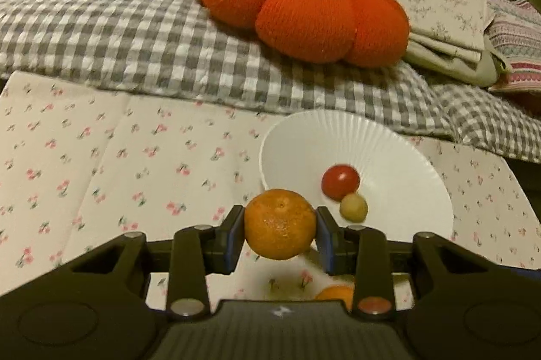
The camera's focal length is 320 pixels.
- What depth would a depth sensor at the camera report for the orange pumpkin-shaped cushion (centimetres)? Leave out the unit.
= 36.6
- What depth would a depth sensor at the camera report for the white ribbed plate (centimetres)? Leave out the unit.
= 33.0
- What depth would a depth sensor at the camera report for the red tomato seen at (x=340, y=182) (centimetres)? Leave out the unit.
= 30.3
